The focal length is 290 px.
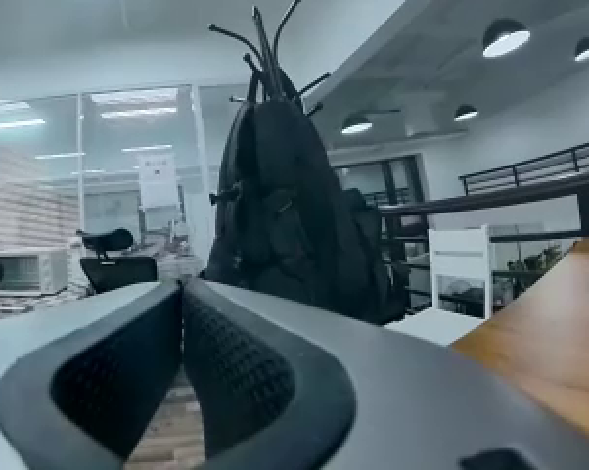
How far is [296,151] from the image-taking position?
582 mm

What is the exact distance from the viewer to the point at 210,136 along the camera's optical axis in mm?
2506

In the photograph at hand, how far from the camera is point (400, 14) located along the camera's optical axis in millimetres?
1552

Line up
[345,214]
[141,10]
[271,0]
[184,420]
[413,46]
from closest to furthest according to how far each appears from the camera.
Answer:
[345,214]
[184,420]
[141,10]
[271,0]
[413,46]

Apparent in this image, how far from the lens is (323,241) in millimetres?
560

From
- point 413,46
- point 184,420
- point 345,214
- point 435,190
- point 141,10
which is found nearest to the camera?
point 345,214

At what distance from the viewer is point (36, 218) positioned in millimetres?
1922

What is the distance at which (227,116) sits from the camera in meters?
2.581

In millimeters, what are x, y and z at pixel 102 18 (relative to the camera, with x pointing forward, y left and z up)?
(1900, 1739, 2032)

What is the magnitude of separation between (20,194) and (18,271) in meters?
1.101

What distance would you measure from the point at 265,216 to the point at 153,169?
2081 mm

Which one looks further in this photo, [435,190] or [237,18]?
[435,190]

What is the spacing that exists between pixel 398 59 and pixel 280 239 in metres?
4.461

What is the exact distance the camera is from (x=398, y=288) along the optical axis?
86.42 inches

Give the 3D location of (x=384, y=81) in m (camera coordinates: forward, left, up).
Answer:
(4.458, -1.556, 2.304)

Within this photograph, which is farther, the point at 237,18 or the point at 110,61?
the point at 237,18

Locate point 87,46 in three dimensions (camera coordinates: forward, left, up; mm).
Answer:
(1934, 1898, 1744)

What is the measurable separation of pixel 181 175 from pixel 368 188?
213.88 inches

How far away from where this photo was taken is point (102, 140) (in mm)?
2110

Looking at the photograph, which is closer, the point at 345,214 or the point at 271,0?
the point at 345,214

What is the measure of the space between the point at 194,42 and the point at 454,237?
8.784ft

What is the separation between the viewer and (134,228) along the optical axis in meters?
2.277

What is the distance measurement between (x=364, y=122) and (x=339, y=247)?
194.34 inches
